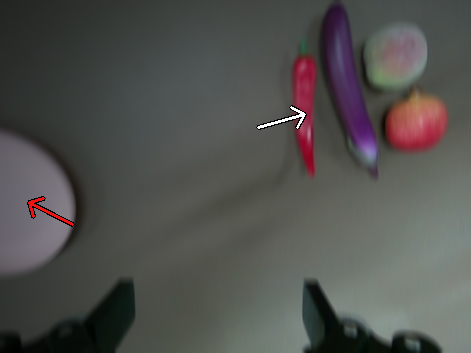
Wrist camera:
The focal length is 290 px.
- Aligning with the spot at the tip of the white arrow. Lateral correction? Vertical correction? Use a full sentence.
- Aiming the tool tip at the spot at the tip of the white arrow without moving forward requires 10.4 cm right and 13.3 cm up.
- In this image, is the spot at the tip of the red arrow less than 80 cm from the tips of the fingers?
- Yes.
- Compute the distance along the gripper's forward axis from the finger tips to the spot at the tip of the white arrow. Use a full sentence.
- The approach depth from the fingertips to the spot at the tip of the white arrow is about 25.1 cm.
